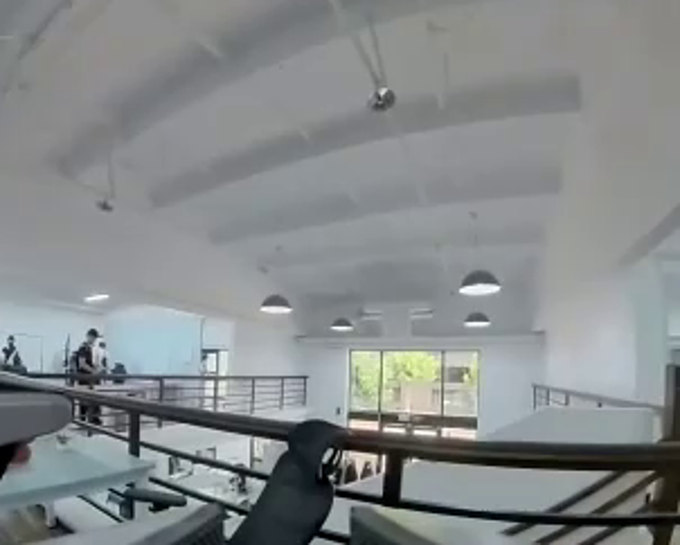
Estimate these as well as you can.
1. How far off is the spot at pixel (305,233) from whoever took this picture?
The spot at pixel (305,233) lies at roughly 5.61 m from the camera.
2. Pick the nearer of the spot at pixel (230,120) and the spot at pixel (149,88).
For the spot at pixel (230,120) versus the spot at pixel (149,88), closer to the camera is the spot at pixel (149,88).
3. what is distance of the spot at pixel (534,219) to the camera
As far as I can tell, the spot at pixel (534,219) is 5.06 m from the camera.
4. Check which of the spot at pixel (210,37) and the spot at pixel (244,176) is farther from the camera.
In this photo, of the spot at pixel (210,37) and the spot at pixel (244,176), the more distant one is the spot at pixel (244,176).
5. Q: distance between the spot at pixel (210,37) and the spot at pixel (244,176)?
The distance separating the spot at pixel (210,37) and the spot at pixel (244,176) is roughly 1.92 m.
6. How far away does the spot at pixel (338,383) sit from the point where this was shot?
In camera coordinates, the spot at pixel (338,383) has a depth of 6.15 m.
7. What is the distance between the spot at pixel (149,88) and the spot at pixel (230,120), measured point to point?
Taking depth into account, the spot at pixel (149,88) and the spot at pixel (230,120) are 0.87 m apart.
